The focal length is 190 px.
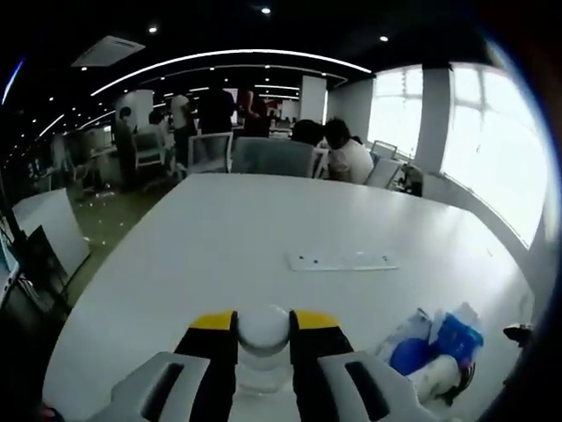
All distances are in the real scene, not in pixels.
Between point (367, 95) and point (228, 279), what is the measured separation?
4.605 meters

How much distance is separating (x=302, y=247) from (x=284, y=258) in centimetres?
5.3

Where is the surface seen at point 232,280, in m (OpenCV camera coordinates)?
(-0.080, 0.109, 0.331)

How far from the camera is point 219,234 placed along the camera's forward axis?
0.446m

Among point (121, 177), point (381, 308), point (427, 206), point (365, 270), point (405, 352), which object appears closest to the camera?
point (405, 352)

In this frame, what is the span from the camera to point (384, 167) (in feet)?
3.593

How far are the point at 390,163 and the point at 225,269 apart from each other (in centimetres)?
124.7

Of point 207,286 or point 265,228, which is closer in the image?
point 207,286

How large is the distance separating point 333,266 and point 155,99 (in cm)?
555.4

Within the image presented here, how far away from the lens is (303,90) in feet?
13.876

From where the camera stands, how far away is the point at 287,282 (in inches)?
13.03

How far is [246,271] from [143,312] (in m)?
0.221

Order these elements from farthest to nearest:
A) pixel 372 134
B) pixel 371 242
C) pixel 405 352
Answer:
pixel 372 134, pixel 371 242, pixel 405 352

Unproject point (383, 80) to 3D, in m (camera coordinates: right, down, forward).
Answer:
(2.222, -2.911, 2.522)

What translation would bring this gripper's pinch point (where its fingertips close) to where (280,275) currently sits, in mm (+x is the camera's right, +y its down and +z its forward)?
(12, 51, 219)

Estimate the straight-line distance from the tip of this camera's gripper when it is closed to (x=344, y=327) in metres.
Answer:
0.205

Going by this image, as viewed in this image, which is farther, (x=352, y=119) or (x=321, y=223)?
(x=352, y=119)

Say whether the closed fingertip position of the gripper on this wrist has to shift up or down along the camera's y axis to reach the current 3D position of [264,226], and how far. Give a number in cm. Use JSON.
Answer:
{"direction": "up", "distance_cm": 3.9}

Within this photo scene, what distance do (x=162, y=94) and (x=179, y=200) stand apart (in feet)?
16.820

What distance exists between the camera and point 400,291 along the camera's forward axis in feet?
0.966

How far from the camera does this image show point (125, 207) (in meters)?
2.082

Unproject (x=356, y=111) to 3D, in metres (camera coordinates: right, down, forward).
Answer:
(1.968, -2.700, 3.671)

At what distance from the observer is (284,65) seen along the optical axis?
3.688 m

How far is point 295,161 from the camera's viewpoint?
1.000 metres

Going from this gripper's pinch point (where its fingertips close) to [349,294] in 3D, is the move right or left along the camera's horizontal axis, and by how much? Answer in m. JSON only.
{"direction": "right", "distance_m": 0.138}

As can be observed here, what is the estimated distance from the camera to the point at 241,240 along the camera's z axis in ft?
1.404

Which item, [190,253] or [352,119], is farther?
[352,119]
